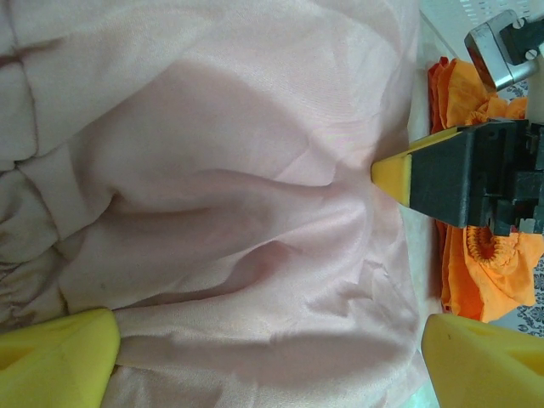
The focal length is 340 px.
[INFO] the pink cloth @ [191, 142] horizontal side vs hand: Left
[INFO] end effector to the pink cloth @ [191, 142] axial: 4.5 cm
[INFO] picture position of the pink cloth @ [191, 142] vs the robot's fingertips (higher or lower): Higher
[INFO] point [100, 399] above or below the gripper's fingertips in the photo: Below
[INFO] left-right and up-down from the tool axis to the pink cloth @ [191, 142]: Left by 2.7 cm, up by 4.1 cm
